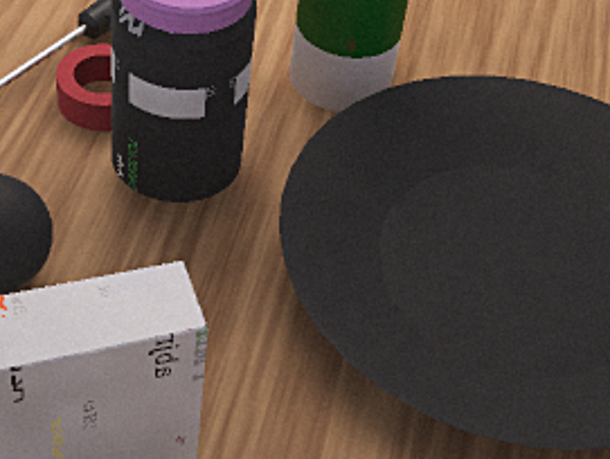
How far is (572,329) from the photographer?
64.1 cm

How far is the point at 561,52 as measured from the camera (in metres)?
0.794

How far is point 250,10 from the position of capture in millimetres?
613

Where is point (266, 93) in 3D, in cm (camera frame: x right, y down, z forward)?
(-2.2, -7.7, 74.0)

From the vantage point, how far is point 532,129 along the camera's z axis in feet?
2.377

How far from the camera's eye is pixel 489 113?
72.6 cm

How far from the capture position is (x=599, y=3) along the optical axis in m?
0.833

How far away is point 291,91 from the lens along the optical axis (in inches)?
29.27

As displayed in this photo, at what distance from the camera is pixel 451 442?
59.4 cm

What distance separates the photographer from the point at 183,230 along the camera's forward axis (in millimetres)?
663
